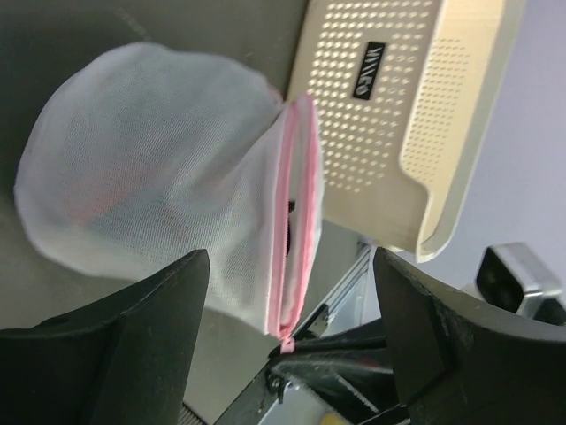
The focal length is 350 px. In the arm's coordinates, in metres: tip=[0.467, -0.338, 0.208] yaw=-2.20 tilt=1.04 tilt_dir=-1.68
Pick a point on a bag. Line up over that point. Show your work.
Bag: pixel (157, 158)
Where the gripper would land: (210, 228)
Offset right in the picture ≈ 0.003 m
Offset up in the picture ≈ 0.030 m
Picture right, in the arm's axes = (cos(yaw), sin(yaw)) = (cos(-2.20), sin(-2.20)) = (-0.589, -0.808)
Picture up, in the arm's axes = (-sin(yaw), cos(yaw)) = (0.808, -0.589)
Move = offset right × picture right + offset up × picture up = 0.003 × (-0.589, -0.808) + 0.030 × (0.808, -0.589) = (0.022, -0.020) m
Target = tip + move = (0.467, -0.338) + (0.022, -0.020) = (0.489, -0.358) m
Length of the move = √(0.022² + (-0.020)²) = 0.030 m
Lined up to begin with (within 0.02 m)? 0.030 ≥ 0.02, so no
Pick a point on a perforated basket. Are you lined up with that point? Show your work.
Perforated basket: pixel (393, 71)
Where the gripper would land: (210, 228)
Offset right in the picture ≈ 0.251 m
Offset up in the picture ≈ 0.065 m
Picture right, in the arm's axes = (cos(yaw), sin(yaw)) = (cos(-2.20), sin(-2.20)) = (-0.589, -0.808)
Picture up, in the arm's axes = (-sin(yaw), cos(yaw)) = (0.808, -0.589)
Move = offset right × picture right + offset up × picture up = 0.251 × (-0.589, -0.808) + 0.065 × (0.808, -0.589) = (-0.095, -0.241) m
Target = tip + move = (0.467, -0.338) + (-0.095, -0.241) = (0.372, -0.579) m
Length of the move = √((-0.095)² + (-0.241)²) = 0.259 m
Lined up (within 0.02 m)? 0.259 ≥ 0.02, so no
